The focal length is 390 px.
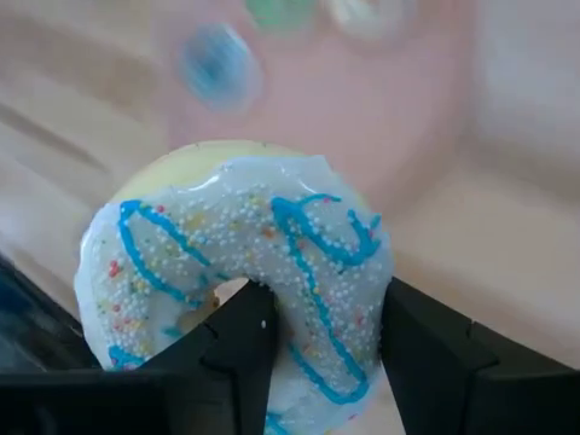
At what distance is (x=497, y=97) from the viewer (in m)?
0.19

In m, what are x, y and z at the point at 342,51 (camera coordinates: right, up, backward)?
(0.029, 0.092, -0.217)

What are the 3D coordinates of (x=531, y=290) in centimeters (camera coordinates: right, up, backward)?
(11.5, -3.5, -18.8)

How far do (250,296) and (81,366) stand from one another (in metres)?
0.27

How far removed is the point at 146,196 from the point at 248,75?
0.595 feet

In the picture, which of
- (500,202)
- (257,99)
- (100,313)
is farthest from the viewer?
(257,99)

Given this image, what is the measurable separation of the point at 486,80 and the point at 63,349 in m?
0.34

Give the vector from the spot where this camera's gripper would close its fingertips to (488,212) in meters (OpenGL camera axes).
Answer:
(0.089, 0.022, -0.085)

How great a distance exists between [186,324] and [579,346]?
0.600 feet

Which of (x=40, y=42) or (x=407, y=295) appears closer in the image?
(x=407, y=295)

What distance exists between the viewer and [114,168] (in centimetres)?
31.0

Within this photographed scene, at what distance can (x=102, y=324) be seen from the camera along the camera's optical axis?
0.09m

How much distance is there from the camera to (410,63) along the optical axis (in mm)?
205

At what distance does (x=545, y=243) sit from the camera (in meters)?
0.18

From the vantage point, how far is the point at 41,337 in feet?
1.02

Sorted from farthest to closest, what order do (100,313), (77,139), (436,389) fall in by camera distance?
1. (77,139)
2. (100,313)
3. (436,389)

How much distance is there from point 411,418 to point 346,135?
6.43 inches

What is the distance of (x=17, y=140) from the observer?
1.204 ft

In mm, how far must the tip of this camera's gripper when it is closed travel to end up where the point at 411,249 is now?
117

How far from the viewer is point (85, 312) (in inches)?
3.67

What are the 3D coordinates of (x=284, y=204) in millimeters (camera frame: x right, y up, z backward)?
(-1, 3, -83)

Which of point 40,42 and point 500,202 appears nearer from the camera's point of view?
point 500,202

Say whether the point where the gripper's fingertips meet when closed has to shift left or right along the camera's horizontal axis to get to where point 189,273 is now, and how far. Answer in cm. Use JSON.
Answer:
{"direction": "left", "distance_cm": 3.2}

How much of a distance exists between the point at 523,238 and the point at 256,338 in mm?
166

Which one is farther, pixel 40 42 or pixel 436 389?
pixel 40 42

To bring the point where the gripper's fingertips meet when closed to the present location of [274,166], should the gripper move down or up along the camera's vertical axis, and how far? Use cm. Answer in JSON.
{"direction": "up", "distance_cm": 3.1}

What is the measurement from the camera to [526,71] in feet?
0.61
